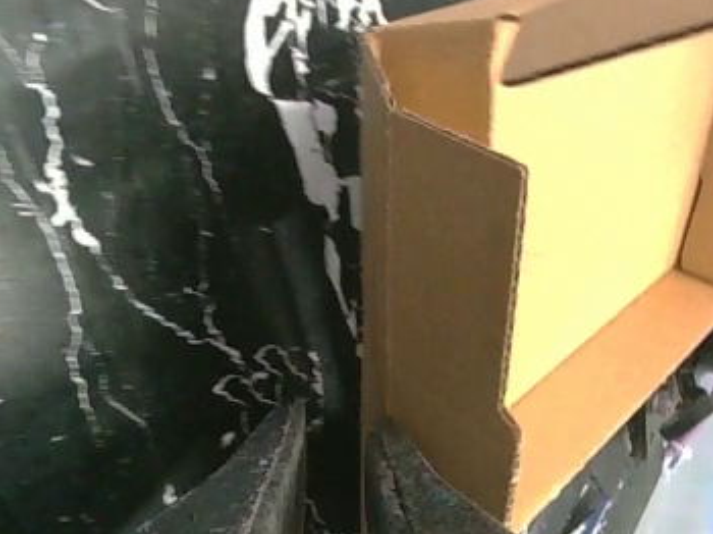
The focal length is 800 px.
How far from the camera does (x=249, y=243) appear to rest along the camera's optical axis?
0.164 metres

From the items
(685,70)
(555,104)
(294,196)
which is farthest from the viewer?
(685,70)

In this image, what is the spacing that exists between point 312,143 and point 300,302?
0.115ft

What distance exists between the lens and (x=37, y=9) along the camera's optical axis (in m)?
0.122

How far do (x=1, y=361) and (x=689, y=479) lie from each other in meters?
0.560

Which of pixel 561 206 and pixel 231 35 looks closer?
pixel 231 35

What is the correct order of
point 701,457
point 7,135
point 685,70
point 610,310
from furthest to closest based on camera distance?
1. point 701,457
2. point 610,310
3. point 685,70
4. point 7,135

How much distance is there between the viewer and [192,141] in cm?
15.0

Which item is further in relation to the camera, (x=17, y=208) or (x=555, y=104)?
(x=555, y=104)

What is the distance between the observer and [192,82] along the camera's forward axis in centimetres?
14.8

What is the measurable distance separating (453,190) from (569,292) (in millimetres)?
133

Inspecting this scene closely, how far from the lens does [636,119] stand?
236 millimetres

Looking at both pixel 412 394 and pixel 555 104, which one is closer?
pixel 412 394

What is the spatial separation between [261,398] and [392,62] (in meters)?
0.075

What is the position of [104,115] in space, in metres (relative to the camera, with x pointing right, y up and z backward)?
(-0.042, 0.025, -0.133)

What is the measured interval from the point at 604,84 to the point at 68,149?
141 mm

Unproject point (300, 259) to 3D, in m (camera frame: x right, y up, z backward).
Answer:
(-0.012, 0.001, -0.178)

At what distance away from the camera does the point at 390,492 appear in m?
0.103

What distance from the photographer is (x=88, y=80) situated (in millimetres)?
130

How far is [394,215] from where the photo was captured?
0.140m

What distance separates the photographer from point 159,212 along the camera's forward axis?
14.4 cm

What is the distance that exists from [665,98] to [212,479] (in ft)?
0.652

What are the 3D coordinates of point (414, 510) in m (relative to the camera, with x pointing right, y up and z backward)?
(0.007, -0.029, -0.093)
